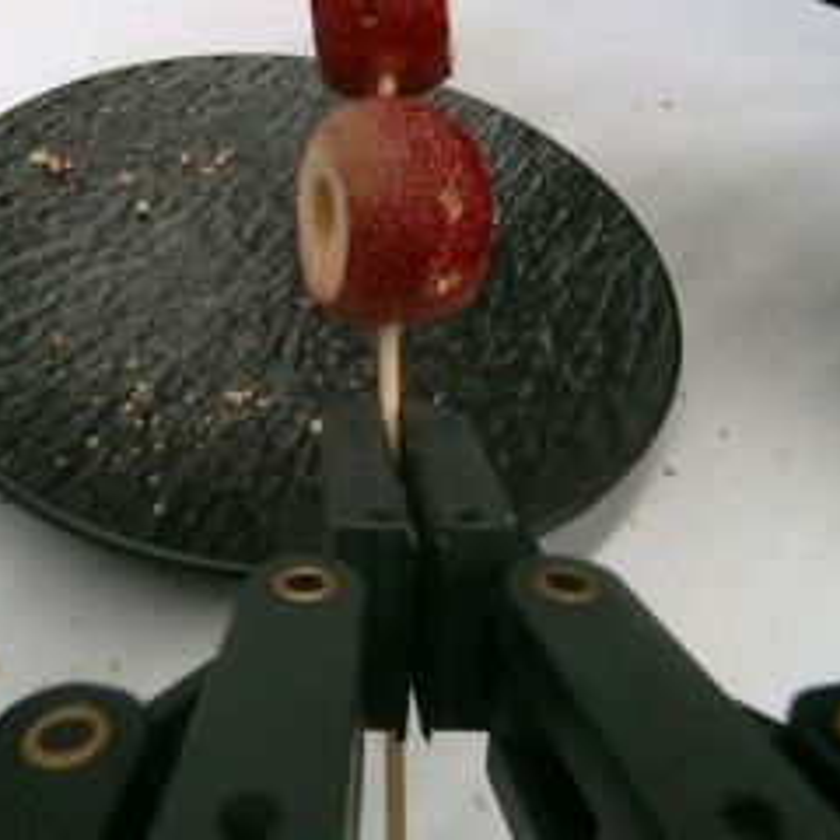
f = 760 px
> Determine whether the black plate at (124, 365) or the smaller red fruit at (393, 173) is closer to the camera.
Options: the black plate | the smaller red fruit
the smaller red fruit
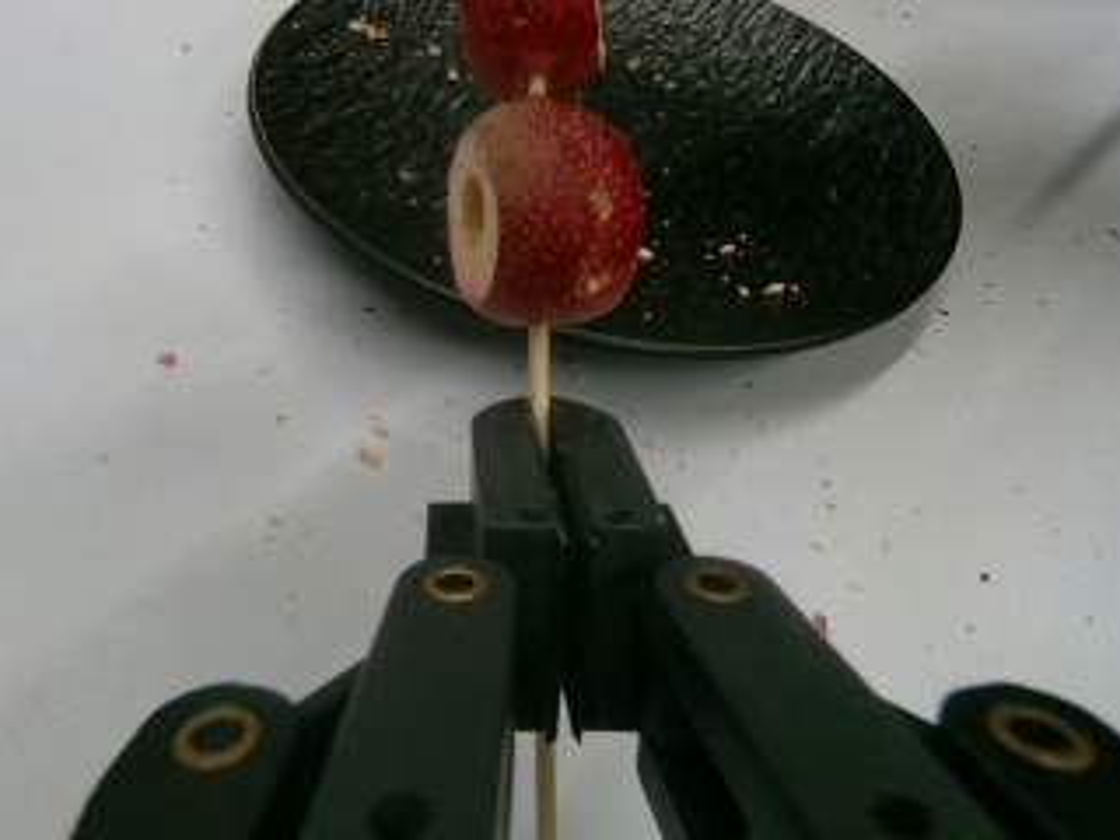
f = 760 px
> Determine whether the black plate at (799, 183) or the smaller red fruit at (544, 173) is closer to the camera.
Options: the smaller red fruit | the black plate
the smaller red fruit
